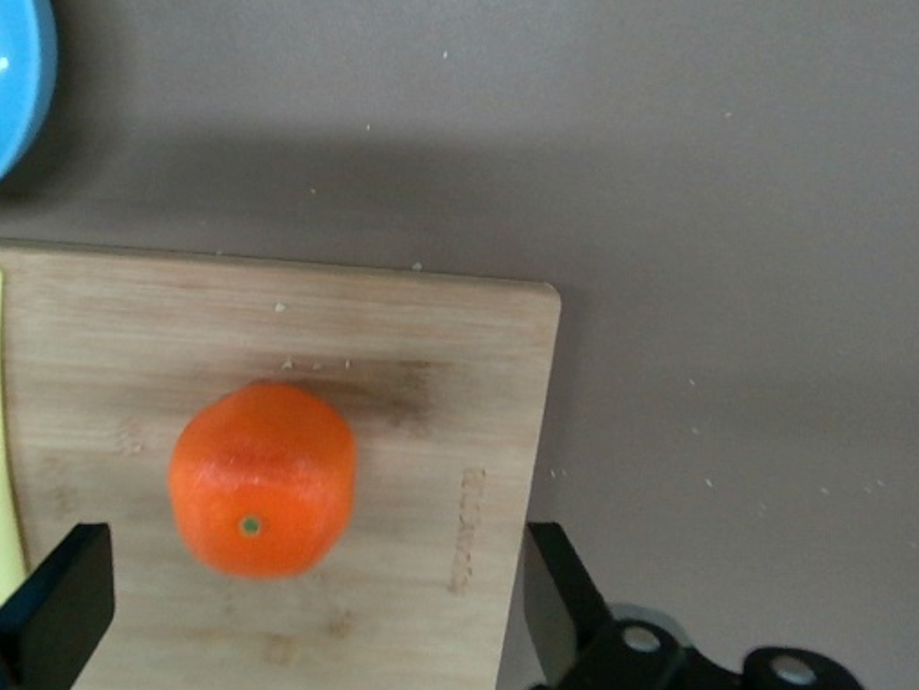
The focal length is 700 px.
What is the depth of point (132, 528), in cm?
31.8
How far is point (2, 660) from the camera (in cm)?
10.3
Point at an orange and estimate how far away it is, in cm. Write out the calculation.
Pixel: (260, 474)
Endpoints: (254, 577), (267, 385)
Apparent size = sqrt((267 - 254)^2 + (577 - 385)^2) = 192 px
Physical size ≈ 7.2 cm
Distance from the camera = focal length * physical size / apparent size = 700 * 7.2 / 192 = 26.2 cm
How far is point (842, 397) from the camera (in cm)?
31.0
